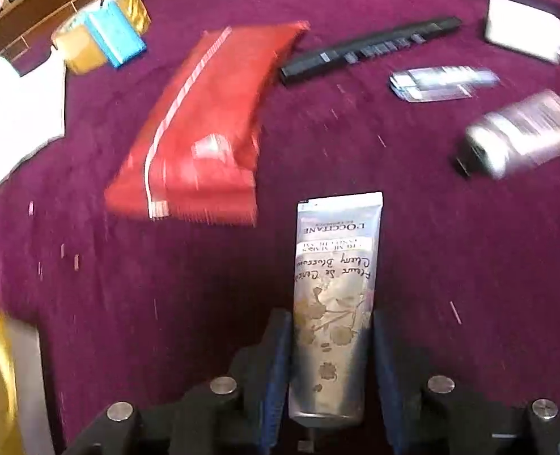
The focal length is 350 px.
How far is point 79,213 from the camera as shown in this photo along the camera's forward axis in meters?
0.192

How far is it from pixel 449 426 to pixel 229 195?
131 mm

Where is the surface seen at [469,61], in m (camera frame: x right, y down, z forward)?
(0.126, -0.116, 0.195)

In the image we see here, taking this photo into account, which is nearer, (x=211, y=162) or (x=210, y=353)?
(x=210, y=353)

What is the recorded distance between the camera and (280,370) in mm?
95

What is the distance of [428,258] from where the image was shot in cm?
13.4

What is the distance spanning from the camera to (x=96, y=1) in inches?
12.33

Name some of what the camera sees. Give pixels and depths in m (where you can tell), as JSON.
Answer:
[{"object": "white charger plug", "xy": [524, 28], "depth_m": 0.177}, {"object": "small clear pen", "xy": [441, 81]}, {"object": "red pouch", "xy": [203, 124], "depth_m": 0.170}, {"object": "hand-cream tube", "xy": [334, 288], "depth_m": 0.118}, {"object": "purple-covered worktop", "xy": [546, 283], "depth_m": 0.115}, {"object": "black marker", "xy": [370, 47], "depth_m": 0.203}]

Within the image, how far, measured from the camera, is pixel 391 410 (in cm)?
7.3

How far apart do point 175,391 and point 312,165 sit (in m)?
0.122

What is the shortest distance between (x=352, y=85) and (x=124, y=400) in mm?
209

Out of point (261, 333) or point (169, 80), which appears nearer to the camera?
point (261, 333)

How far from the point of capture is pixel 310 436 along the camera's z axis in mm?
110

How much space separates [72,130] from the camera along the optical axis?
0.805ft

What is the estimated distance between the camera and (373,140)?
17.3cm

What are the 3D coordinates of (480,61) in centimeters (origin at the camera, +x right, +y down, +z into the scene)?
(13.4, -11.7, 19.3)

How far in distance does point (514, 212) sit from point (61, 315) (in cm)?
23.5

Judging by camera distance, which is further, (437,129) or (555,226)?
(437,129)
